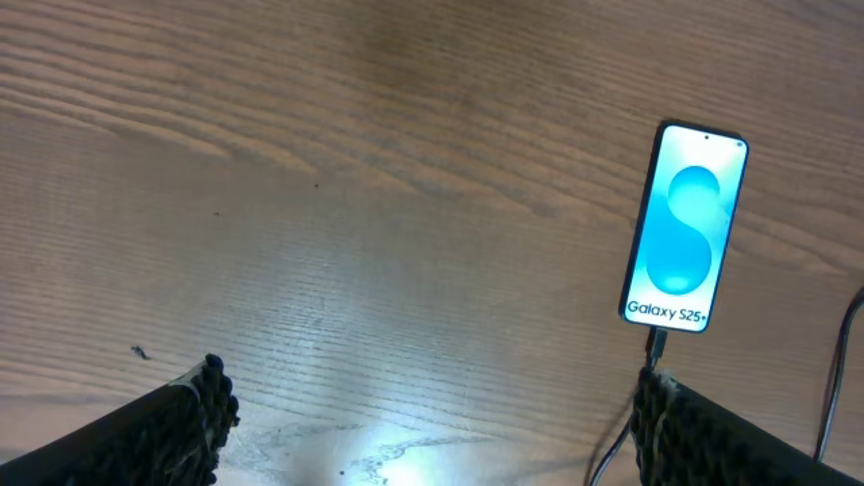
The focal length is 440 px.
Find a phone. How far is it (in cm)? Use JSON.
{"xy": [694, 180], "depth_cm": 33.7}
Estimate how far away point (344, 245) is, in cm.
31.8
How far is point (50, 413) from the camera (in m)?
0.306
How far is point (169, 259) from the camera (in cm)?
30.5
